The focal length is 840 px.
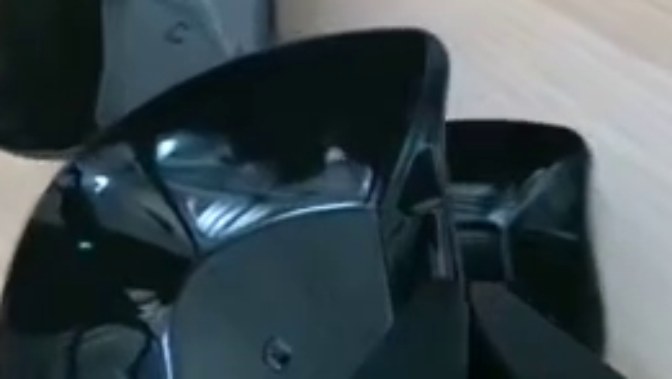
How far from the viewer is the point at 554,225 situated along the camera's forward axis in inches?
7.86

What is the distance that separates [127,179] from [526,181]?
102mm

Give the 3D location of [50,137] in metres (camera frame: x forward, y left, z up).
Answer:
(0.242, 0.082, 0.015)

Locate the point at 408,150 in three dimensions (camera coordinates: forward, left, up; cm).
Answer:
(13.0, -1.2, 0.6)

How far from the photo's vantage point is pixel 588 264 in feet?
0.675

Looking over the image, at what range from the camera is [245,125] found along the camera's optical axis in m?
0.139

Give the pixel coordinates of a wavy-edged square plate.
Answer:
(235,310)

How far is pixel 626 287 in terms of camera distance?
21.1cm

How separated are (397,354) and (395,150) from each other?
0.054 m

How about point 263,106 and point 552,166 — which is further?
point 552,166

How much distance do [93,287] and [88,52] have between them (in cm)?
13.4

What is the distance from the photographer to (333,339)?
4.95 inches

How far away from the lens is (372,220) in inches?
5.13

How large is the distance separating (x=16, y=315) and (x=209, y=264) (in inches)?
1.42

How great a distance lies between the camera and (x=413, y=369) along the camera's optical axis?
0.078 m

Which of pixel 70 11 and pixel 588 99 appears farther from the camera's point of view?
pixel 70 11

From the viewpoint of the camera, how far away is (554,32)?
23.2 cm
